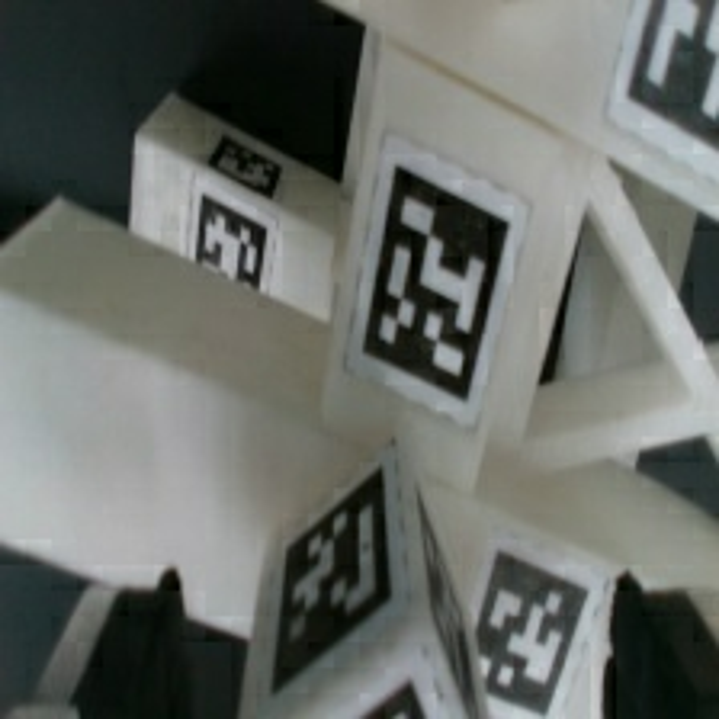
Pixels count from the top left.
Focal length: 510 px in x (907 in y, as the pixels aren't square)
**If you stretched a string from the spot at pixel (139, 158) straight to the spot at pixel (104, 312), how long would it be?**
0.069 m or so.

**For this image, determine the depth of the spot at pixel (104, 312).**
It's about 0.095 m away.

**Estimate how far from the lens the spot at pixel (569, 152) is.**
It's roughly 0.089 m from the lens.

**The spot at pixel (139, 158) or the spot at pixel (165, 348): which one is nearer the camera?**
It's the spot at pixel (165, 348).

